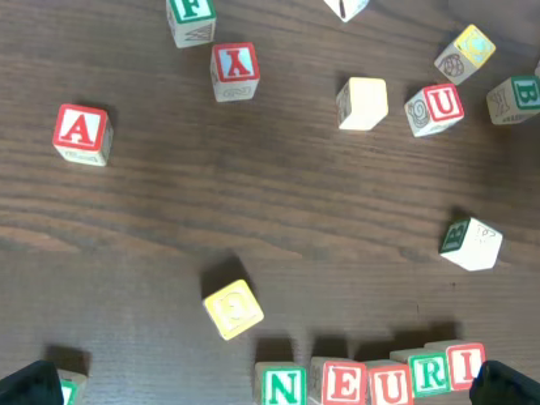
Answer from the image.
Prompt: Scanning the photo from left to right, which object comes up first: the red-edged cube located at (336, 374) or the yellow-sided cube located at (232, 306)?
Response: the yellow-sided cube

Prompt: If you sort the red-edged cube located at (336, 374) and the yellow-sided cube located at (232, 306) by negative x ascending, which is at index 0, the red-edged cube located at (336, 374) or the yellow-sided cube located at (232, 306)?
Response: the red-edged cube

